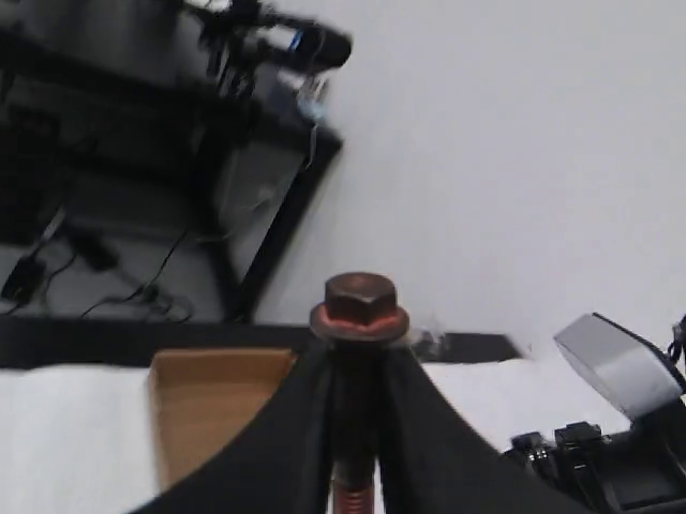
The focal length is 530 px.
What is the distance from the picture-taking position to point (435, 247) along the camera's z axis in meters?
1.06

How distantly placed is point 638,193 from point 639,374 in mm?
568

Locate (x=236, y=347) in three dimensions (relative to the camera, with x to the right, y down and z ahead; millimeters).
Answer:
(-135, 143, 668)

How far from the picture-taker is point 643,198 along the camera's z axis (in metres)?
0.72

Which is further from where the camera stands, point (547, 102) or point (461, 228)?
point (461, 228)

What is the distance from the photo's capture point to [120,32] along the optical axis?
5.192 ft

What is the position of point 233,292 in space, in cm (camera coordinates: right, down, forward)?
(-36.5, 19.4, 174.9)

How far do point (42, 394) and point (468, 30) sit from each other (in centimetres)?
90.0

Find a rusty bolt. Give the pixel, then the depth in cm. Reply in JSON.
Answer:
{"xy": [360, 305], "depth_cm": 10.5}

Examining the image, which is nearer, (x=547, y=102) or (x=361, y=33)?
(x=547, y=102)

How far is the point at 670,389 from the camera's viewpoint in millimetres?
240

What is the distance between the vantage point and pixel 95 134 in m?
2.14

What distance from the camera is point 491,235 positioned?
942mm

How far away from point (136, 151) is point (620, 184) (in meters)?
1.92

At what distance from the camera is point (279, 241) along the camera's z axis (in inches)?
62.59

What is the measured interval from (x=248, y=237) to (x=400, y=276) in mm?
690

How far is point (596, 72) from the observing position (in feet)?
2.57

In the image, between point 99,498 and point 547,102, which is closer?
point 99,498
